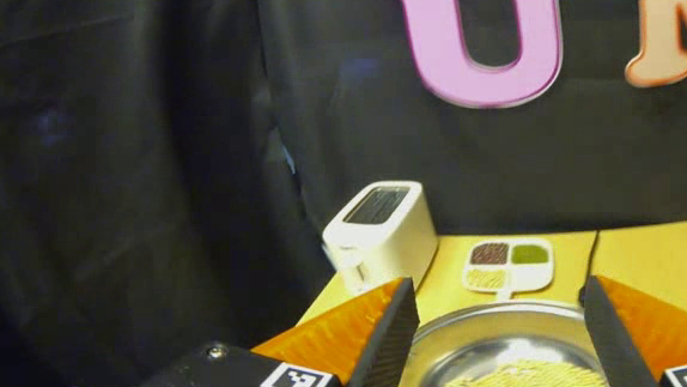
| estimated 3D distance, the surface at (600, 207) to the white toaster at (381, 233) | 42.0cm |
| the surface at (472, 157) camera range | 67.8cm |
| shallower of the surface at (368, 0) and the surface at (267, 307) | the surface at (368, 0) |
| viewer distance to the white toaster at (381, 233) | 58.5cm |
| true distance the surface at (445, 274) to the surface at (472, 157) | 25.6cm |
